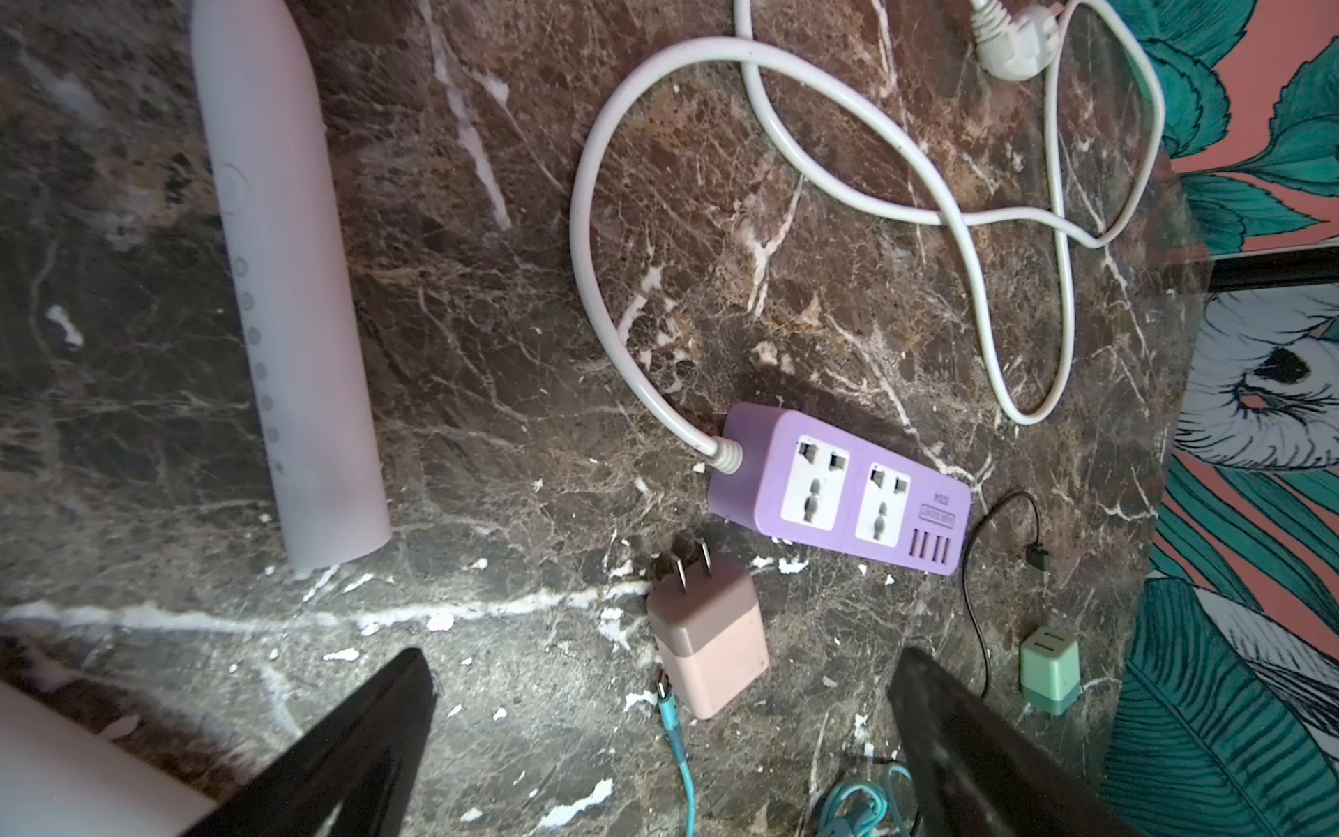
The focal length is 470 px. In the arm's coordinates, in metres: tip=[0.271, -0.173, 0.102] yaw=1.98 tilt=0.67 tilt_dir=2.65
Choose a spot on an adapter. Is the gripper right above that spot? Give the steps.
Adapter: pixel (714, 644)
Spot straight below the gripper: (529, 540)
Gap right in the picture ≈ 0.063 m
Gap up in the picture ≈ -0.043 m
Picture right, in the arm's axes = (cos(yaw), sin(yaw)) = (cos(1.98), sin(1.98)) = (-0.398, 0.917)
Picture up, in the arm's axes = (-sin(yaw), cos(yaw)) = (-0.917, -0.398)
Move = gap right · picture right + gap up · picture up = 0.063 · (-0.398, 0.917) + (-0.043) · (-0.917, -0.398) = (0.014, 0.075) m
Goal = tip + move = (0.271, -0.173) + (0.014, 0.075) = (0.285, -0.098) m
Distance to move = √(0.014² + 0.075²) = 0.076 m
Lined up (within 0.02 m)? 0.076 ≥ 0.02, so no
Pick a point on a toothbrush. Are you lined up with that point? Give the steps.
Toothbrush: pixel (282, 290)
Spot straight below the gripper: (529, 540)
Gap right in the picture ≈ -0.065 m
Gap up in the picture ≈ 0.075 m
Picture right, in the arm's axes = (cos(yaw), sin(yaw)) = (cos(1.98), sin(1.98)) = (-0.398, 0.917)
Picture up, in the arm's axes = (-sin(yaw), cos(yaw)) = (-0.917, -0.398)
Move = gap right · picture right + gap up · picture up = -0.065 · (-0.398, 0.917) + 0.075 · (-0.917, -0.398) = (-0.043, -0.089) m
Goal = tip + move = (0.271, -0.173) + (-0.043, -0.089) = (0.228, -0.262) m
Distance to move = √((-0.043)² + (-0.089)²) = 0.099 m
Lined up (within 0.02 m)? 0.099 ≥ 0.02, so no
